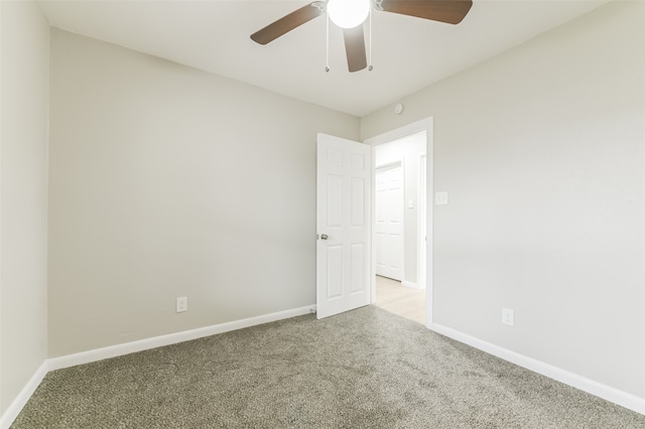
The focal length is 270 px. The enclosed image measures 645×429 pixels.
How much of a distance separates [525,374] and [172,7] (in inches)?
134

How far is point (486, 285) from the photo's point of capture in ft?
7.28

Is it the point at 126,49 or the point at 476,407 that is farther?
the point at 126,49

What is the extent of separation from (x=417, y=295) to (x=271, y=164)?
2699 mm

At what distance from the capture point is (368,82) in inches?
103

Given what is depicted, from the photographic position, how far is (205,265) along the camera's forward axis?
244 cm

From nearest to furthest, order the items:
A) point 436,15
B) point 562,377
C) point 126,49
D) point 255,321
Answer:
1. point 436,15
2. point 562,377
3. point 126,49
4. point 255,321

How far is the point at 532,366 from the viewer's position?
6.32ft

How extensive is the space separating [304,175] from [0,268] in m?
2.31

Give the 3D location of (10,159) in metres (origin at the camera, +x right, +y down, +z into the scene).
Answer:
(-1.62, -0.28, 1.39)

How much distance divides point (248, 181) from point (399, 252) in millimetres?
2990

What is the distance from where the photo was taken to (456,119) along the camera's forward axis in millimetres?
2447

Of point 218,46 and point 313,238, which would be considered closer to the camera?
point 218,46

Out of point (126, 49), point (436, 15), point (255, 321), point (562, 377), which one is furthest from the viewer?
point (255, 321)

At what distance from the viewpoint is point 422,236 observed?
4.23 meters

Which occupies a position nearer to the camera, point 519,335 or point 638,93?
point 638,93

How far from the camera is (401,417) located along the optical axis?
1451 millimetres

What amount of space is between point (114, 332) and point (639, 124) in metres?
3.75

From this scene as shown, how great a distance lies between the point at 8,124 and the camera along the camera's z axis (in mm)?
1375

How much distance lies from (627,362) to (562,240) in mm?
748

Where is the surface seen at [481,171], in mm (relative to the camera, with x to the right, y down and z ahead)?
(1339, -361, 2264)

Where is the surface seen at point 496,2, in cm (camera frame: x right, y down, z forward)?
(106, -129, 163)

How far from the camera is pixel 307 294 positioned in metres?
3.05
